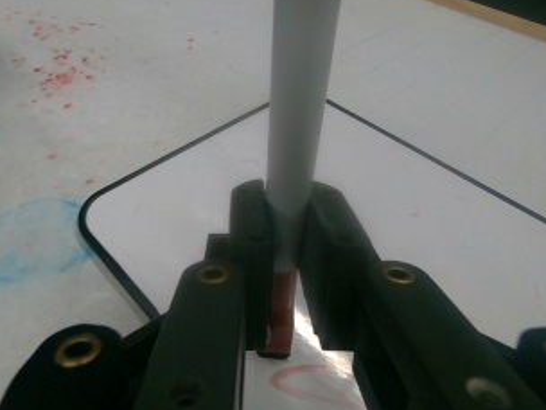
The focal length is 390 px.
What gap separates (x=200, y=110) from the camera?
0.230m

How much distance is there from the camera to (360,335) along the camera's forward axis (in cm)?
7.6

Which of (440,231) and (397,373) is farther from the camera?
(440,231)

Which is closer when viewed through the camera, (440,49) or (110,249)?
(110,249)

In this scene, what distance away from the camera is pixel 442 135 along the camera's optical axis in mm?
233

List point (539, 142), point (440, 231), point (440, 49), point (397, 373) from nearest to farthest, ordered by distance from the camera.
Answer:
point (397, 373)
point (440, 231)
point (539, 142)
point (440, 49)

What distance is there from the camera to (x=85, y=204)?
0.169 meters

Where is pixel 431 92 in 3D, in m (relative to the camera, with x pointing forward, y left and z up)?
(0.265, -0.105, 0.075)

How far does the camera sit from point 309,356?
134mm

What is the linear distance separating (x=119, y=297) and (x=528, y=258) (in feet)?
0.559

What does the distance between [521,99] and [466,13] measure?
0.602 feet

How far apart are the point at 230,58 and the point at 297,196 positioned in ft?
0.704

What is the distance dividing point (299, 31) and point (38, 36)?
11.37 inches

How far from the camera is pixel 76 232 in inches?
6.41

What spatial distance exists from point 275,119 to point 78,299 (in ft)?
0.367

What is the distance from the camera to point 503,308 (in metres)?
0.155

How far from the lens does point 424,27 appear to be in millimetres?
336

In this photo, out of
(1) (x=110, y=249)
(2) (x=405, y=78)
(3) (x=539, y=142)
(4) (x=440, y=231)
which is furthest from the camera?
(2) (x=405, y=78)

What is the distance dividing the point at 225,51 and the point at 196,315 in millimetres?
256

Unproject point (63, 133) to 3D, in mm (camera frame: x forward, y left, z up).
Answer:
(205, 114, 39)

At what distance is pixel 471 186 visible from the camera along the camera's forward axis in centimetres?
20.1

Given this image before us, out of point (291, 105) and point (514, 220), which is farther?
point (514, 220)

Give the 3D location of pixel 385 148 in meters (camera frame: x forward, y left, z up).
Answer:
(0.215, -0.060, 0.031)
